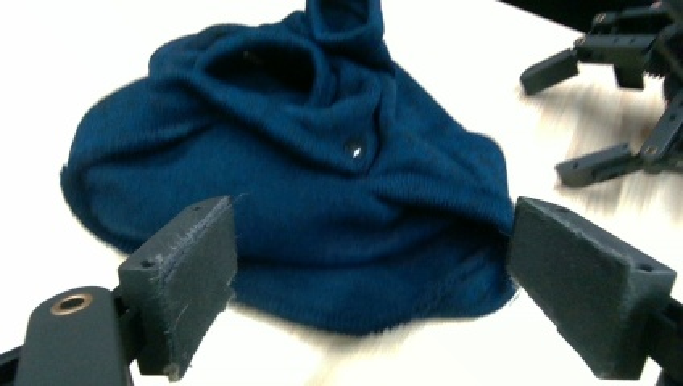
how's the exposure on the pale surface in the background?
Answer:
very bright, looks overexposed
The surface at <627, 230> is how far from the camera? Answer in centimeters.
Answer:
22.5
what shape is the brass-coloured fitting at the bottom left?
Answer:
round, like a ring
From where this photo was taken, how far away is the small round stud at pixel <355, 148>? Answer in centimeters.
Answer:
18.4
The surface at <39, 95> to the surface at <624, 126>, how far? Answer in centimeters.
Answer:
44.3
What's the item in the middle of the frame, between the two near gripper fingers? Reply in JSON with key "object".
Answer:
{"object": "crumpled dark blue fabric, maybe a garment"}
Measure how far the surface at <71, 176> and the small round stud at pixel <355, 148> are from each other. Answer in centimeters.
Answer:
14.4
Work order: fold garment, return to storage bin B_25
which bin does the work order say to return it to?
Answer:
B_25
